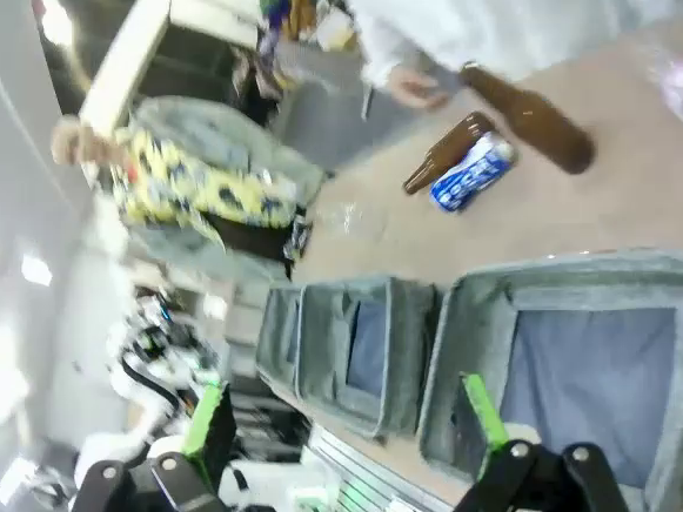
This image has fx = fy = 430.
(1) Work out which of point (128,478) and the blue can @ (470,174) is closer to the camera. Answer in a sentence.
Solution: Of the two, point (128,478) and the blue can @ (470,174), the one nearest the camera is point (128,478).
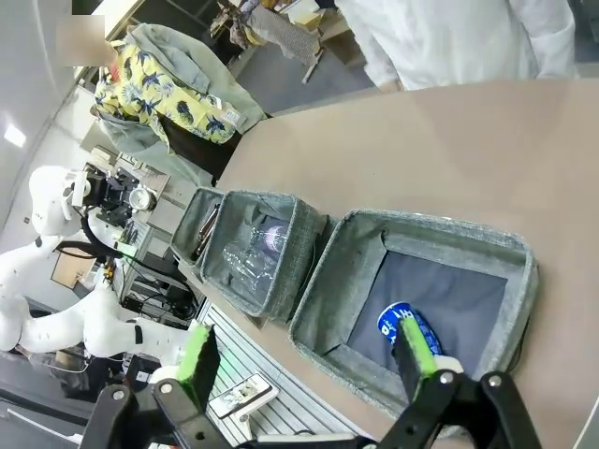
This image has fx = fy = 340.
(2) Work out which of point (288,26) and point (500,297) is closer to the camera. Answer in a sentence.
Solution: Of the two, point (288,26) and point (500,297), the one nearest the camera is point (500,297).
